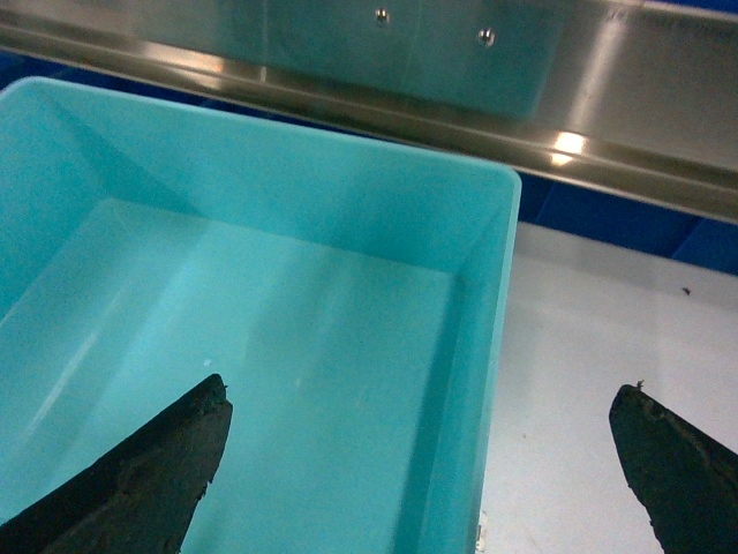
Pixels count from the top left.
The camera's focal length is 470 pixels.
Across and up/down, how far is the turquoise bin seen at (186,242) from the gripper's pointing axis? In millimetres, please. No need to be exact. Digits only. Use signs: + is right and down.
-155, 74
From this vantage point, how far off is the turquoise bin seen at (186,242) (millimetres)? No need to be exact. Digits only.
344
